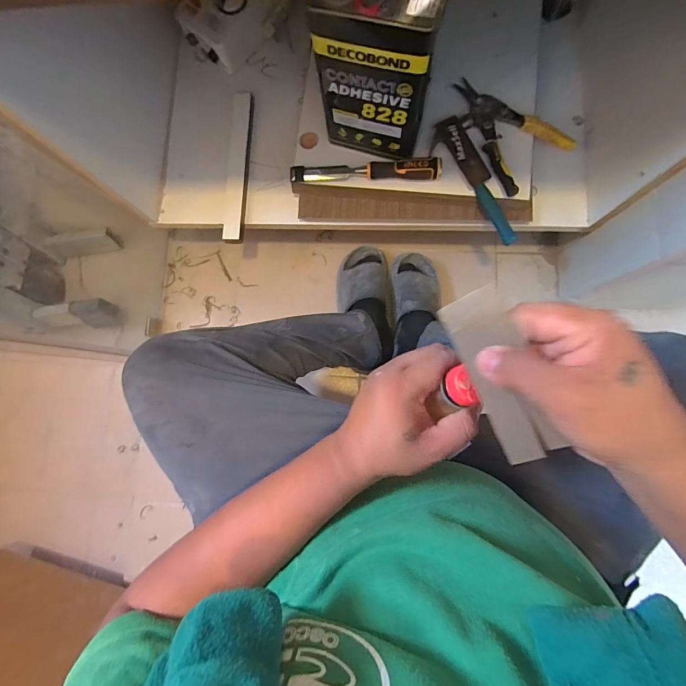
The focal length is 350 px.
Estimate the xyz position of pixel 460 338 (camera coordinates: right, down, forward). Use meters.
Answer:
(0.079, -0.003, 0.238)

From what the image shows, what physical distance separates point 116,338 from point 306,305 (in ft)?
1.593

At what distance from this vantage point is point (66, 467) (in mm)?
881

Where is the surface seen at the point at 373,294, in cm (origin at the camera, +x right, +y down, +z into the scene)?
(6.2, -10.0, 72.7)

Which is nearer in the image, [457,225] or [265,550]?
[265,550]

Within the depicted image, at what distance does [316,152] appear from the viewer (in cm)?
67.4

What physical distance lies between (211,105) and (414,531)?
0.860 meters

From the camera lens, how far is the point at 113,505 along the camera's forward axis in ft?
2.756

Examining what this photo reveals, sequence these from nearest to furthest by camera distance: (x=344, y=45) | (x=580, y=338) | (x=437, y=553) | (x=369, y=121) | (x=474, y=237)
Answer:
(x=580, y=338), (x=437, y=553), (x=344, y=45), (x=369, y=121), (x=474, y=237)

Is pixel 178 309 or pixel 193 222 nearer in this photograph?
pixel 193 222

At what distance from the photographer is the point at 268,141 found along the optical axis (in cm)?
83.1

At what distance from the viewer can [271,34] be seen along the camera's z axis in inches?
28.43

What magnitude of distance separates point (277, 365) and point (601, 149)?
2.304 feet

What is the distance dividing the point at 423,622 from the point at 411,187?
0.631m

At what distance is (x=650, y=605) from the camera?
0.568ft

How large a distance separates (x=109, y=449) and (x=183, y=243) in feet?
1.773

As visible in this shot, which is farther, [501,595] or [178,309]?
[178,309]

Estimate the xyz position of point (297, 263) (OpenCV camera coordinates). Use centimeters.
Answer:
(-11.0, -19.2, 85.4)

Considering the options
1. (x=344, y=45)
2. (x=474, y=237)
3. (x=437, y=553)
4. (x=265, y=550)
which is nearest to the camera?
(x=437, y=553)

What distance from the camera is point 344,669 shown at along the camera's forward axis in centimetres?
18.7

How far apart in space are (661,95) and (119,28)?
894mm

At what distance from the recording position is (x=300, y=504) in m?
0.290

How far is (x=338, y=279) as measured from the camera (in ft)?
2.633
